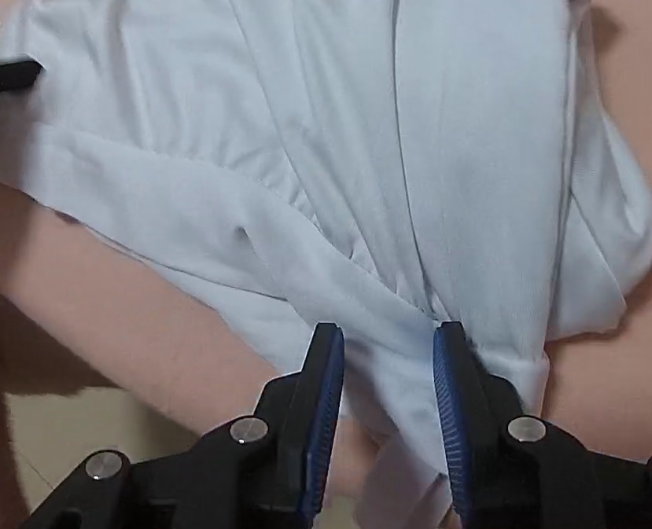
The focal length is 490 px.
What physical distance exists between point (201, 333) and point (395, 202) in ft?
0.273

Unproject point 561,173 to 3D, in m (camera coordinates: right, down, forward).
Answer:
(0.055, -0.021, 0.103)

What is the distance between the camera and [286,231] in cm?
14.1

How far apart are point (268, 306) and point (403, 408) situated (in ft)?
0.175

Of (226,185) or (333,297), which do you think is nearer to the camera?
(333,297)

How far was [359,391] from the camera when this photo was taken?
128mm

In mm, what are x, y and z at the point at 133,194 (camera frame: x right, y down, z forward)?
(-77, -26, 181)

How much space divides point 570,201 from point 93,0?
0.273m

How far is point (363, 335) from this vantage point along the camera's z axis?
0.128 meters

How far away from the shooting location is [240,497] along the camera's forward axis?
6.8 cm

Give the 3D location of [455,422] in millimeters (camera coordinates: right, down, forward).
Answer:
(23, 29, 84)

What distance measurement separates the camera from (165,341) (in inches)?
6.71

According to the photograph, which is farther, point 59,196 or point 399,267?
point 59,196

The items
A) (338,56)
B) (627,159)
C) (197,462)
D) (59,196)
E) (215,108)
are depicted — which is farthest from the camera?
(59,196)

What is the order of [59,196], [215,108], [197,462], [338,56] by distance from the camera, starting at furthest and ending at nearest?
[59,196], [215,108], [338,56], [197,462]

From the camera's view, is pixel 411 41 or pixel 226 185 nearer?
pixel 411 41

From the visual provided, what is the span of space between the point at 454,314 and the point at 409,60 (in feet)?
0.236

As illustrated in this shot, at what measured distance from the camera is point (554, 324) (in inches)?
4.45

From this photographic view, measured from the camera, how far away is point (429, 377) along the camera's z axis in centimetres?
12.0

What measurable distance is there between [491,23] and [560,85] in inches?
1.11

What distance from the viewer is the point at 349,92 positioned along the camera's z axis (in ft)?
0.448

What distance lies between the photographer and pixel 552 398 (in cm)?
11.6
